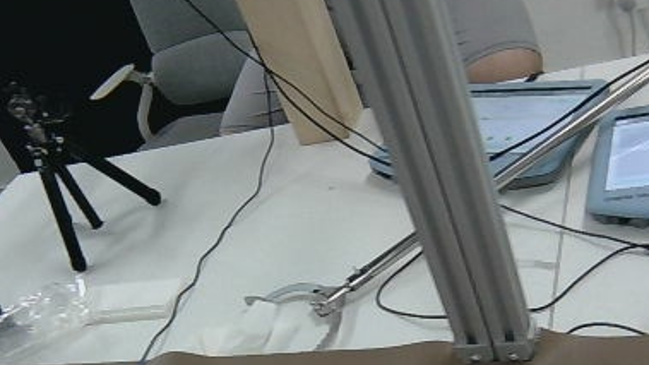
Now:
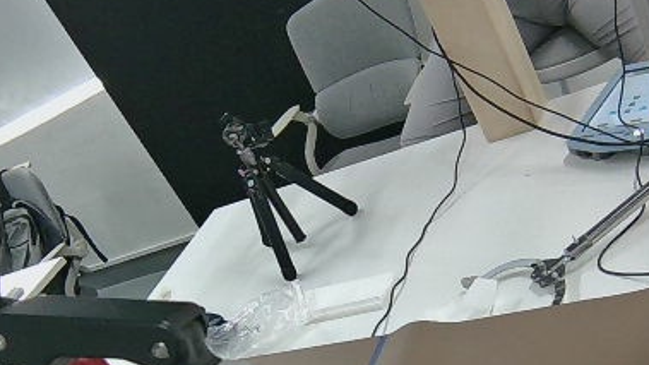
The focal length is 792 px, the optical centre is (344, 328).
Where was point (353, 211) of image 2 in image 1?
[156, 201]
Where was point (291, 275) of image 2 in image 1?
[81, 266]
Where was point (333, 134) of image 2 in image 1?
[169, 99]
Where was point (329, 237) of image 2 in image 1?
[128, 226]
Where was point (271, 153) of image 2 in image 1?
[65, 131]
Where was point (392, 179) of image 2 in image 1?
[202, 170]
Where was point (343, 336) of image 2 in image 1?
[114, 349]
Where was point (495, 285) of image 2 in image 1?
[275, 309]
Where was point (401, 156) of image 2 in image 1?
[213, 147]
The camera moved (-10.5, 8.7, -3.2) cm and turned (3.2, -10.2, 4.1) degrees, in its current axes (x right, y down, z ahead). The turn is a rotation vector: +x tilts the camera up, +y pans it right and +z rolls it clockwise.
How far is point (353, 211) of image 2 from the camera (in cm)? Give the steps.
In image 1: (156, 201)
Lens distortion: small
Without the rotation = (156, 201) rotated by (-3.2, 10.2, -4.1) degrees = (294, 257)
Disparity in x = 294 - 353 = -59 px
Pixels from centre = 294 - 344 = -50 px
Depth = (focal length · move right - pixels from centre · move ahead) / disparity = (792 · (-10.5) - (-50) · (-3.2)) / (-59) = (-8316 - 160) / (-59) = -8476 / (-59) = 143.7 cm
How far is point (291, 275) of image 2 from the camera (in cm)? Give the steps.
In image 1: (81, 266)
Lens distortion: small
Without the rotation = (81, 266) rotated by (-3.2, 10.2, -4.1) degrees = (229, 325)
Disparity in x = 229 - 291 = -62 px
Pixels from centre = 229 - 344 = -115 px
Depth = (focal length · move right - pixels from centre · move ahead) / disparity = (792 · (-10.5) - (-115) · (-3.2)) / (-62) = (-8316 - 368) / (-62) = -8684 / (-62) = 140.1 cm
